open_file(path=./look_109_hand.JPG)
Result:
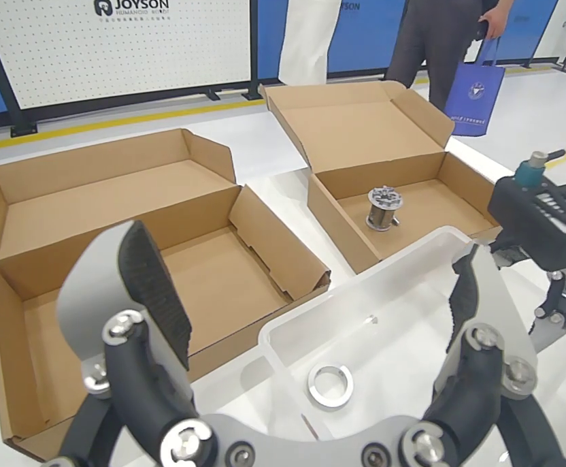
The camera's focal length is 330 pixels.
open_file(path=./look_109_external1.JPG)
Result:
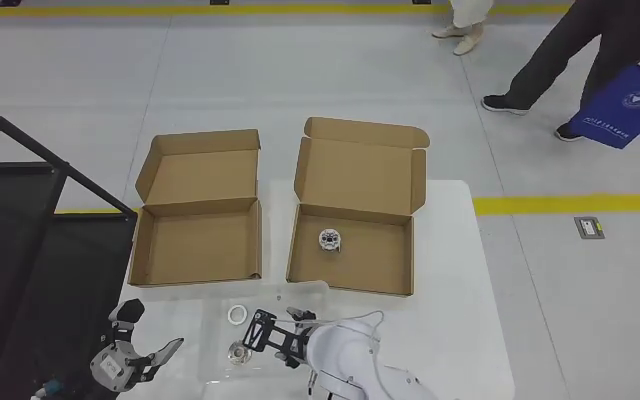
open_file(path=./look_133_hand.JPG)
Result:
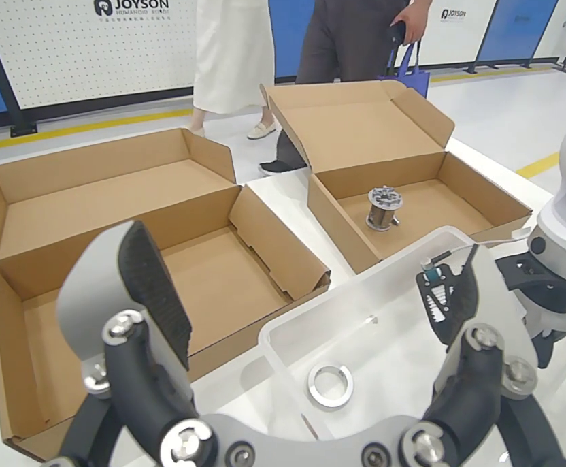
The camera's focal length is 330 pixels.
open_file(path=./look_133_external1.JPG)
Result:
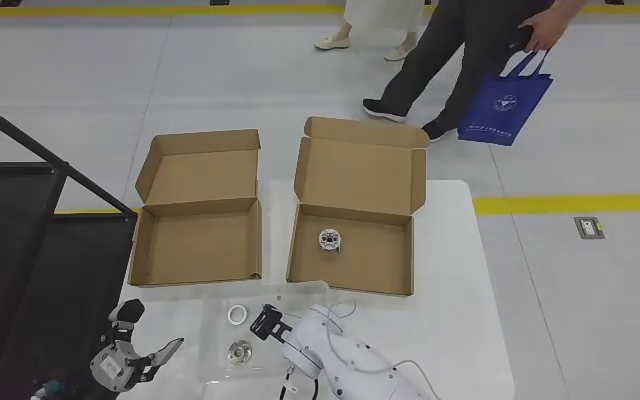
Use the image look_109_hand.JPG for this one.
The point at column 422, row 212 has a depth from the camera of 58.4 cm.
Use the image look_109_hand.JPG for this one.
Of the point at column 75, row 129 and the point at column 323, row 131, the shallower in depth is the point at column 323, row 131.
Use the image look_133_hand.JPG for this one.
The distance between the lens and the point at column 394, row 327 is 41.6 cm.
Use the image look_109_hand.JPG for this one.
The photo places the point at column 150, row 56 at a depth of 193.0 cm.
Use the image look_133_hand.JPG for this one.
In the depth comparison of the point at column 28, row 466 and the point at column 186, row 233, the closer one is the point at column 28, row 466.
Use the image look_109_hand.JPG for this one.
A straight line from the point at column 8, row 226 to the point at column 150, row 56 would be 184.3 cm long.
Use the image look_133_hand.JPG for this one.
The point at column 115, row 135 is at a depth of 181.1 cm.
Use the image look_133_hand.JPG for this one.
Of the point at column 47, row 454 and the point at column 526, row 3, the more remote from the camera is the point at column 526, row 3.
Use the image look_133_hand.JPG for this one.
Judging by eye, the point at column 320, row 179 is 55.8 cm from the camera.
